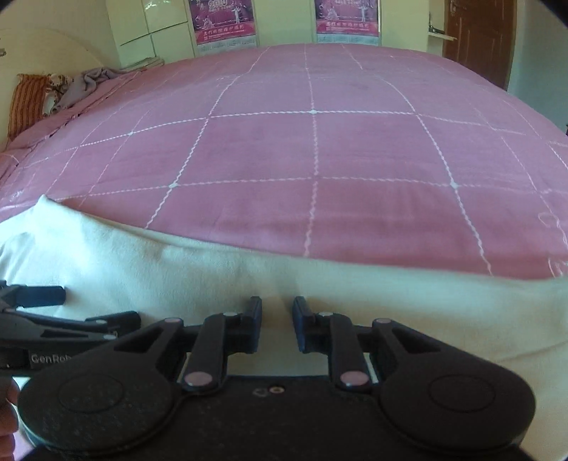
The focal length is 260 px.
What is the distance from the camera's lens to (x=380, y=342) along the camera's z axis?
79 millimetres

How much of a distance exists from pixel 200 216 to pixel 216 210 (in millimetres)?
15

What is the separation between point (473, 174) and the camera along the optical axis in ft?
0.734

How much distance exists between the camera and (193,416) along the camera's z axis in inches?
1.73

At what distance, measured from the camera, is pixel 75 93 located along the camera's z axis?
75.2 cm

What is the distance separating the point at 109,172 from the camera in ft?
0.999

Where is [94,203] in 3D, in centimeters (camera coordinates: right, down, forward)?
(-22.7, -4.6, 26.5)

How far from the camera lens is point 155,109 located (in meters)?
0.415

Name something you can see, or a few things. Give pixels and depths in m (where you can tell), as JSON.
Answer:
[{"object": "brown door", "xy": [479, 39]}, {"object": "orange striped pillow", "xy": [26, 102]}, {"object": "grey garment", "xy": [88, 79], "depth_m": 0.787}]

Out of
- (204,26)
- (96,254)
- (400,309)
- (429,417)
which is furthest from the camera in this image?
(204,26)

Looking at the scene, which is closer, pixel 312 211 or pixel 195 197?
pixel 312 211

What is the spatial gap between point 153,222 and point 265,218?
10.7 cm

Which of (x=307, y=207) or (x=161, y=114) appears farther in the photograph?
(x=161, y=114)

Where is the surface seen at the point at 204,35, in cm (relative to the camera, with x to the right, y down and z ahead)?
(-46.2, -127.8, 122.1)

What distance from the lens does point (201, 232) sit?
20.9cm

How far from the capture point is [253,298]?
152mm

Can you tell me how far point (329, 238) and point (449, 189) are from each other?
0.448 feet

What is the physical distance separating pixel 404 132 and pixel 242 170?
20.0 cm
